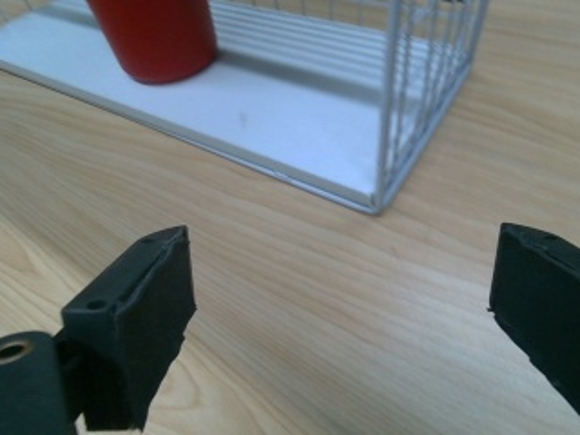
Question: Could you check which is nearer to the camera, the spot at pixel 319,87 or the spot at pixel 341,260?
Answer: the spot at pixel 341,260

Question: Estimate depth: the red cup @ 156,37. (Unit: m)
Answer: 0.255 m

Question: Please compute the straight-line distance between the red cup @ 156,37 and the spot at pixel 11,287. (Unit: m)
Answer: 0.169 m

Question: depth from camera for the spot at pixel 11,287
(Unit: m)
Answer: 0.202 m

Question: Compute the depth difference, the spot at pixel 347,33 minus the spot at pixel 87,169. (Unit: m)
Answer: 0.046 m

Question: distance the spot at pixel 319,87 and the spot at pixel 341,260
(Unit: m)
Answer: 0.124 m

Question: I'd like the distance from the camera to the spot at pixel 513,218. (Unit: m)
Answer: 0.195 m

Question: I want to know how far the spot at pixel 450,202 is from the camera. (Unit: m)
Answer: 0.205 m

